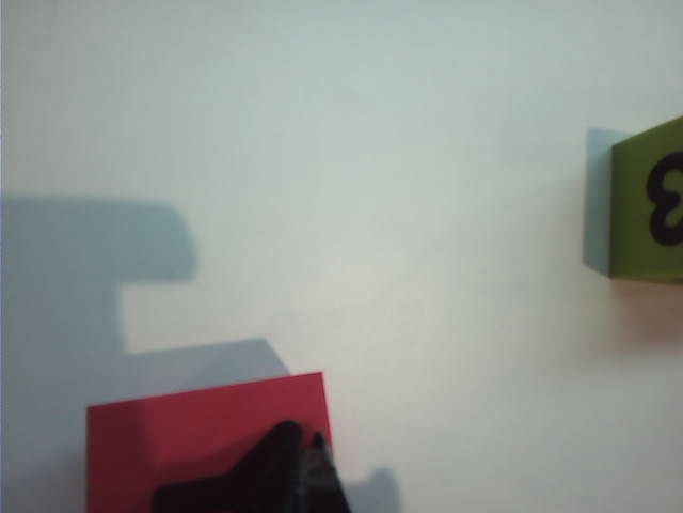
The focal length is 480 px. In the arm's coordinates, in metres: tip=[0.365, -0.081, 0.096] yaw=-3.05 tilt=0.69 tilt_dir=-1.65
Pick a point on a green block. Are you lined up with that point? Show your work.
Green block: pixel (646, 224)
Where the gripper would land if lowered vertically: (299, 435)
Offset right in the picture ~ 0.117 m
Offset up in the picture ~ 0.063 m
Picture right, in the arm's axes = (cos(yaw), sin(yaw)) = (cos(-3.05), sin(-3.05)) = (-0.996, -0.091)
Picture up, in the arm's axes = (-sin(yaw), cos(yaw)) = (0.091, -0.996)
Move = offset right * picture right + offset up * picture up = 0.117 * (-0.996, -0.091) + 0.063 * (0.091, -0.996) = (-0.111, -0.073) m
Goal = tip + move = (0.365, -0.081) + (-0.111, -0.073) = (0.254, -0.154) m
Length of the move = sqrt((-0.111)**2 + (-0.073)**2) = 0.133 m
Lined up (within 0.02 m)? 0.133 >= 0.02, so no
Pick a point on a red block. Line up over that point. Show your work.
Red block: pixel (151, 442)
Where the gripper would land if lowered vertically: (299, 435)
Offset right in the picture ~ -0.032 m
Offset up in the picture ~ -0.001 m
Picture right, in the arm's axes = (cos(yaw), sin(yaw)) = (cos(-3.05), sin(-3.05)) = (-0.996, -0.091)
Picture up, in the arm's axes = (-sin(yaw), cos(yaw)) = (0.091, -0.996)
Move = offset right * picture right + offset up * picture up = -0.032 * (-0.996, -0.091) + (-0.001) * (0.091, -0.996) = (0.032, 0.004) m
Goal = tip + move = (0.365, -0.081) + (0.032, 0.004) = (0.397, -0.077) m
Length of the move = sqrt(0.032**2 + 0.004**2) = 0.032 m
Lined up already (within 0.02 m)? 0.032 >= 0.02, so no
